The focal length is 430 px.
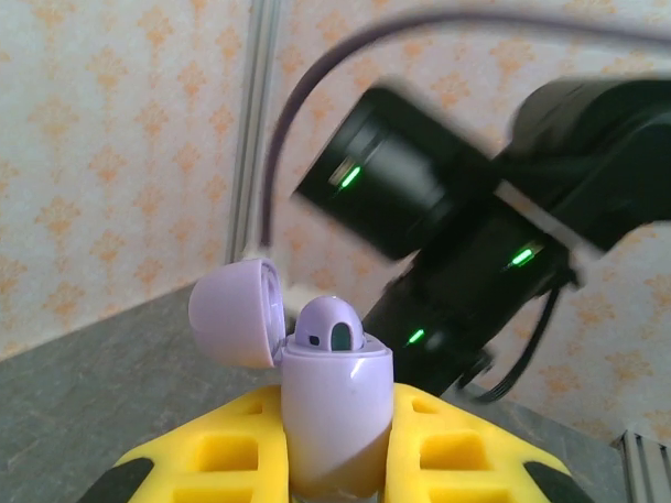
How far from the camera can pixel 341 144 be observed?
17.8 centimetres

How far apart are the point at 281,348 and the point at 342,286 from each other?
73.1 centimetres

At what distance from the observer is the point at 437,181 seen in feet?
0.610

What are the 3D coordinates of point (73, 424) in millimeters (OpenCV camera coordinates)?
(-280, 185, 456)

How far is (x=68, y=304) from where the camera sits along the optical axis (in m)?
0.608

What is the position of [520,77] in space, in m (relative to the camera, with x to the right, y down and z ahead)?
(0.252, -0.237, 0.589)

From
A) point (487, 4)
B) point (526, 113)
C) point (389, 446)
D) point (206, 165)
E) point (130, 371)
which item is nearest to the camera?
point (389, 446)

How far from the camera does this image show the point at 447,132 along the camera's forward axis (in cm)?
18.3

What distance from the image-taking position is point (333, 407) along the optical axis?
6.8cm

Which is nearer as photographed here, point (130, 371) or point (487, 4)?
point (130, 371)

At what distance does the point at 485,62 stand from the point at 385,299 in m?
0.514

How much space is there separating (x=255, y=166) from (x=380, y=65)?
29.6cm

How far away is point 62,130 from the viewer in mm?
524

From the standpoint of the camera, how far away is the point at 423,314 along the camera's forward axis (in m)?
0.203

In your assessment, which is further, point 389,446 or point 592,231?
point 592,231

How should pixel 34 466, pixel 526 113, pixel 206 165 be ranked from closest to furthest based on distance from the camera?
1. pixel 526 113
2. pixel 34 466
3. pixel 206 165

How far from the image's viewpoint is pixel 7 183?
490 mm

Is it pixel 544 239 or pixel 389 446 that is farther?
pixel 544 239

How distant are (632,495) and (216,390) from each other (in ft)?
1.714

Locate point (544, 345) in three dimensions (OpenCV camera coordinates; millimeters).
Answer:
(316, 141, 654)

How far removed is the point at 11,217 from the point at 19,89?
0.147 metres

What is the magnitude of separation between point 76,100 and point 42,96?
0.040 metres

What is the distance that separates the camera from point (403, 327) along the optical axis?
0.674ft
